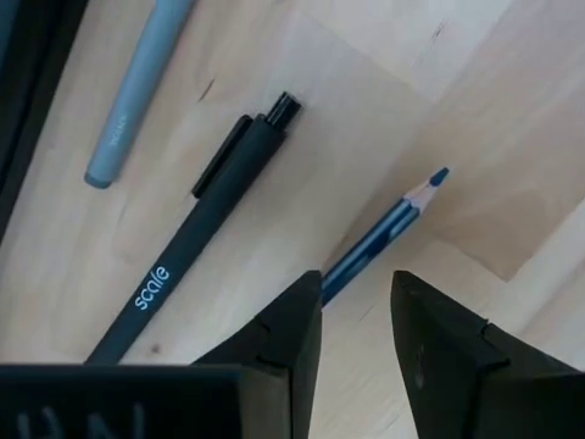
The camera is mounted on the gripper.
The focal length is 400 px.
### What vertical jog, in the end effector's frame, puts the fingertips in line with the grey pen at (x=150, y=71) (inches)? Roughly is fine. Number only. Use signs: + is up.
2

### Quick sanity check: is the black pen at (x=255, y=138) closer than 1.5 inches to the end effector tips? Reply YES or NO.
NO

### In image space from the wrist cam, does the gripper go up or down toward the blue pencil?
up

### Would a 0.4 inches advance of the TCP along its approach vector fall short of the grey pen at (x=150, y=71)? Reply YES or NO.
YES

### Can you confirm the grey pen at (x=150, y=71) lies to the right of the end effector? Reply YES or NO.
NO

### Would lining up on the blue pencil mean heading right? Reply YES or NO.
YES

